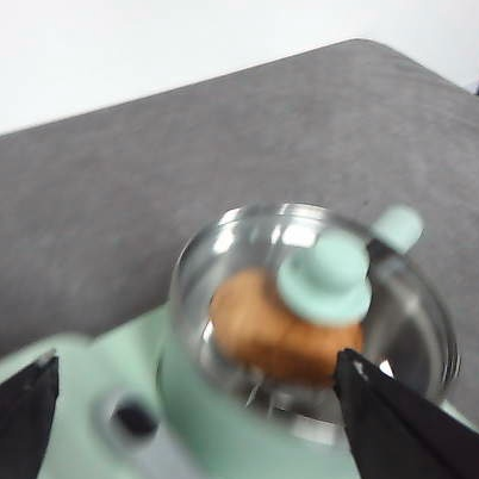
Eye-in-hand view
Determine whether the gripper lies to the right or left of the potatoes at (267, 328) in image coordinates.
left
Say left or right: where is the gripper relative to the lid at (321, 275) in the picture?
left
After the gripper moves 7 centimetres in its pointing direction, are the fingertips beyond the point level with the potatoes at (267, 328)? (yes/no)
no
